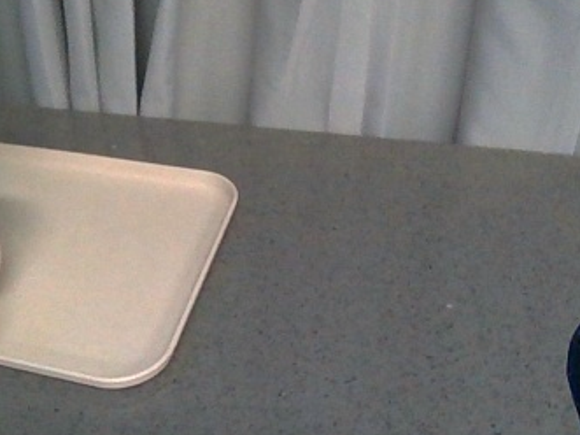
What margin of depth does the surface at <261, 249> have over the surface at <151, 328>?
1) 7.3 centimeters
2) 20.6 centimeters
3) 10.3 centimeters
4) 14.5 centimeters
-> 1)
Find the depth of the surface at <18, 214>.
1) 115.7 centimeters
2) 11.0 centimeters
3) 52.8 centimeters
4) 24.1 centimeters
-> 3)
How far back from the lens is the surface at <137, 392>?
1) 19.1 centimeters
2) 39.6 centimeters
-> 2)
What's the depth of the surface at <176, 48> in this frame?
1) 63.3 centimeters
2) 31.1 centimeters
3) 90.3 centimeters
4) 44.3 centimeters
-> 1)
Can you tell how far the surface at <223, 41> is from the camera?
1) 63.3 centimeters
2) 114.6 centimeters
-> 1)
